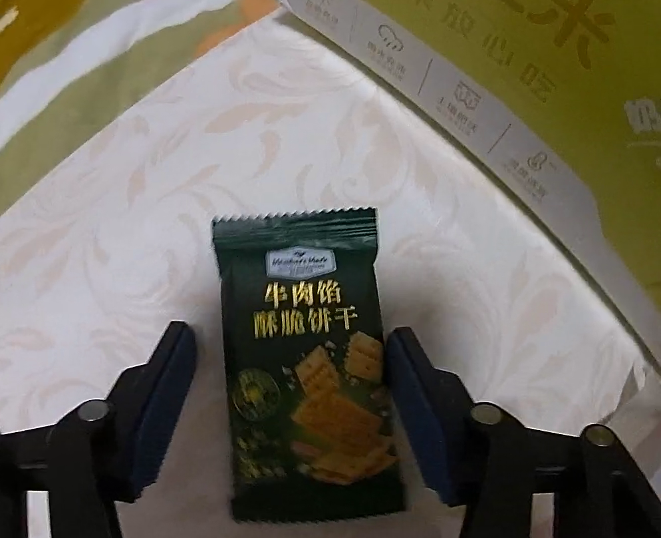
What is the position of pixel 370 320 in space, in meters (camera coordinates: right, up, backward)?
(0.012, -0.015, -0.120)

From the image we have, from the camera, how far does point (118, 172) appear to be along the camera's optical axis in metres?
0.137

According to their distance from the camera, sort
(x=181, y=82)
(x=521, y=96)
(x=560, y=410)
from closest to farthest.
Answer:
(x=521, y=96)
(x=560, y=410)
(x=181, y=82)

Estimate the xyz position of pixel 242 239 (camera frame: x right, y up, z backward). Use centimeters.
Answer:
(-2.7, 0.9, -12.5)

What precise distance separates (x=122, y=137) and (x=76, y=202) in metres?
0.034

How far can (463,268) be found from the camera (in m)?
0.135

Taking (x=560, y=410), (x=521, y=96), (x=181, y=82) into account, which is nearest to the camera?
(x=521, y=96)

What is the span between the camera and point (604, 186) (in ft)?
0.328

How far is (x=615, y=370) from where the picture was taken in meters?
0.131

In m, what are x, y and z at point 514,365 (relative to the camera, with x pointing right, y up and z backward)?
(0.063, -0.034, -0.128)

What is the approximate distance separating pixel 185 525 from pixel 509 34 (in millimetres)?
169

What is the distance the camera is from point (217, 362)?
11.9 cm

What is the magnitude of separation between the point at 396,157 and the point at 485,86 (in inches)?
1.73

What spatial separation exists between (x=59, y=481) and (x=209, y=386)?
0.065m

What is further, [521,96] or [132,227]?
[132,227]

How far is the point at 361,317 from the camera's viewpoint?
12.0cm

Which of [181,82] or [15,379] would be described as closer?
[15,379]

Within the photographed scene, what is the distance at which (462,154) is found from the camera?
0.147 meters

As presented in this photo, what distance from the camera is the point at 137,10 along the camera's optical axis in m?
0.351

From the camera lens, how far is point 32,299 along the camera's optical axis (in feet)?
0.384

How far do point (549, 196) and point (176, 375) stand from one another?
127 mm

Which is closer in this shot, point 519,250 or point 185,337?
point 185,337

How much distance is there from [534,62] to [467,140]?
1.96 inches
